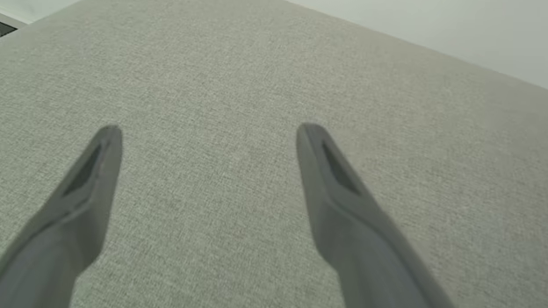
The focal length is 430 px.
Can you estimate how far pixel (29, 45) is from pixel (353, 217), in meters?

0.344 meters

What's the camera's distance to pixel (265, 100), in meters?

0.318 meters

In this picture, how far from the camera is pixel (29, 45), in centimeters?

32.5 centimeters

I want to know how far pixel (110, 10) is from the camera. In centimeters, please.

39.8 centimeters

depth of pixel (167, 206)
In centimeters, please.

23.4 centimeters

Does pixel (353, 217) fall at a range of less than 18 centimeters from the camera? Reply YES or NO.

YES

